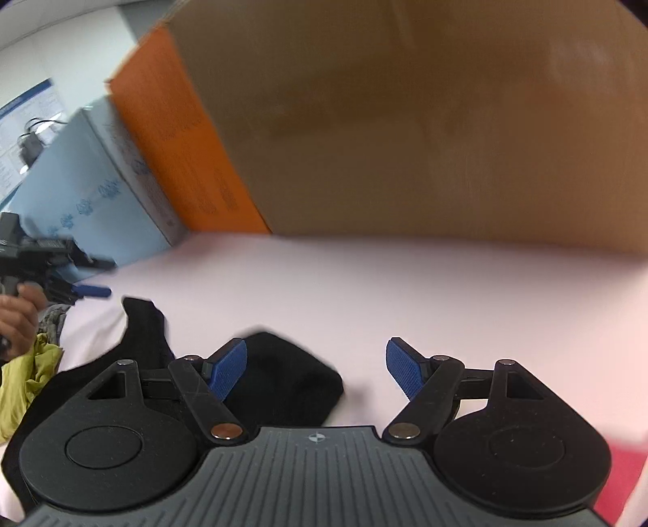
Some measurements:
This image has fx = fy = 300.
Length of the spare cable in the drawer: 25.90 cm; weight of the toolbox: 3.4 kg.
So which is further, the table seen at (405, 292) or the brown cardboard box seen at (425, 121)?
the table
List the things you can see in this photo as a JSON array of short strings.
["brown cardboard box with an orange side", "light blue box", "black cloth item", "yellow-green cloth", "hand holding a black gripper", "pale tabletop", "black gripper jaws with blue tips"]
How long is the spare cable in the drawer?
The spare cable is 25.90 cm long.
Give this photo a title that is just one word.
Boxes
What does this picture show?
Your black gripper with blue tips faces a pale tabletop holding a black cloth item and large boxes, while a hand at the left holds another gripper.
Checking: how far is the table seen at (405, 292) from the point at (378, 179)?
Looks like 0.087 metres.
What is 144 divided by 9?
144 divided by 9 is 16.
